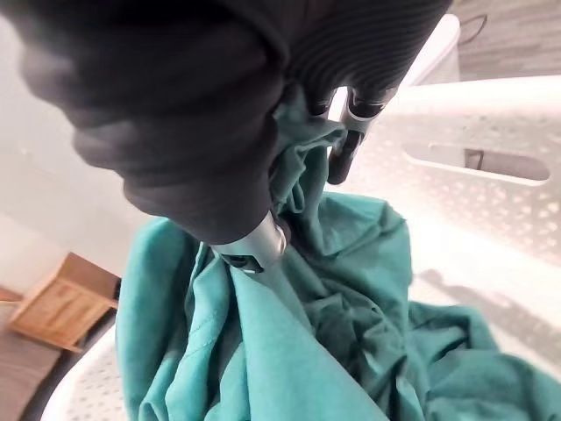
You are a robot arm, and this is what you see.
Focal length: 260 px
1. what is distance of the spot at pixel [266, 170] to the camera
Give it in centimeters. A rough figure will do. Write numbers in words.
seven centimetres
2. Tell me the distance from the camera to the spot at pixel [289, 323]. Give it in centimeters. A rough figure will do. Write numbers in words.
nine centimetres
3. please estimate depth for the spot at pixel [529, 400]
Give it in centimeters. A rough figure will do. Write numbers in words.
sixteen centimetres
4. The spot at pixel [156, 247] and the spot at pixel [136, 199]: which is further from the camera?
the spot at pixel [156, 247]
